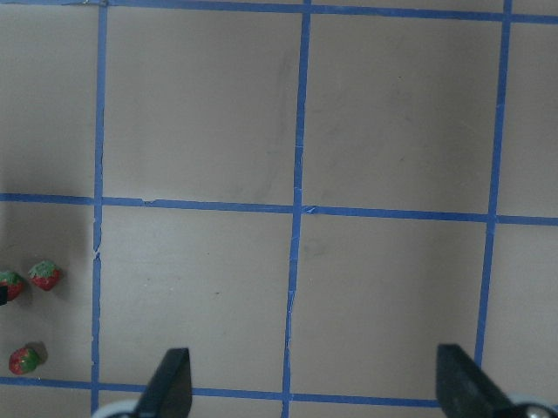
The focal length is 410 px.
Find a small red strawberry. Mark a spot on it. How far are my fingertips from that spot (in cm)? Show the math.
Where the fingertips would meet: at (311, 356), depth ≈ 16.0 cm
Small red strawberry: at (45, 273), depth ≈ 48.2 cm
Ahead = object depth - fingertip depth = 48.2 - 16.0 = 32.2 cm
Right of the fingertips ≈ -29.2 cm
Down from the fingertips ≈ 1.8 cm
Straight-line distance = √(ahead² + right² + down²) = √(32.2² + (-29.2)² + 1.8²) = 43.5 cm
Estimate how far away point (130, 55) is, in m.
0.486
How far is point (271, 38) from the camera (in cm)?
48.2
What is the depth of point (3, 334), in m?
0.506
